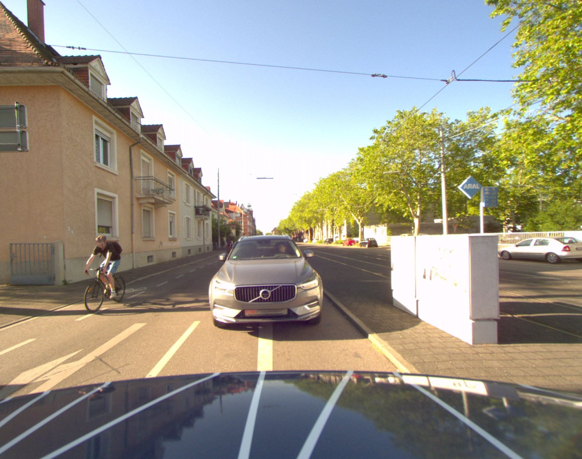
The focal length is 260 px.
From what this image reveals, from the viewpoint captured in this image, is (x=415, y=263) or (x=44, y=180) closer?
(x=415, y=263)

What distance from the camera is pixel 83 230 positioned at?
31.1 ft

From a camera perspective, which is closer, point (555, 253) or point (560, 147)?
point (560, 147)

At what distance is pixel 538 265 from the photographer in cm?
1553

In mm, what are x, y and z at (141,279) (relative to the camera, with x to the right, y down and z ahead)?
(-6602, 2190, 10549)

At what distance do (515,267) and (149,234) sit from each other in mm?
19944

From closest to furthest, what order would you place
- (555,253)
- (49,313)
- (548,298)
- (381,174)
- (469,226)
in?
(49,313)
(548,298)
(555,253)
(381,174)
(469,226)

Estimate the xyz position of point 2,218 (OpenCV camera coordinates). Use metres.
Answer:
(-10.31, -0.42, 8.15)

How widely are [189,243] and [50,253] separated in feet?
51.1

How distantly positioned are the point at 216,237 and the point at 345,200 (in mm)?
25242

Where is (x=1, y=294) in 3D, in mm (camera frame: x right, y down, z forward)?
(-9297, 2061, 7189)

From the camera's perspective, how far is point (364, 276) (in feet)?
34.0

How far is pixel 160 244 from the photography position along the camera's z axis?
16.8 meters

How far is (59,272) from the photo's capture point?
8.15 metres

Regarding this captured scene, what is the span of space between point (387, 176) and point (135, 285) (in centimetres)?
2557

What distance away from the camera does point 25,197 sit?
27.1 feet

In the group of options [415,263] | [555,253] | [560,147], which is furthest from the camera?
[555,253]

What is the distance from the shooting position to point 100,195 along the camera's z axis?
10.6 meters

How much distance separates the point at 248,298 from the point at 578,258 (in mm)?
18711

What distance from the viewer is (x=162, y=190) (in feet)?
49.9

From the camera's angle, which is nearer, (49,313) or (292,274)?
(292,274)

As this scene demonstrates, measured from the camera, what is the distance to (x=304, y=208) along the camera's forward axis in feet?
252

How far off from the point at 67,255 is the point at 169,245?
392 inches
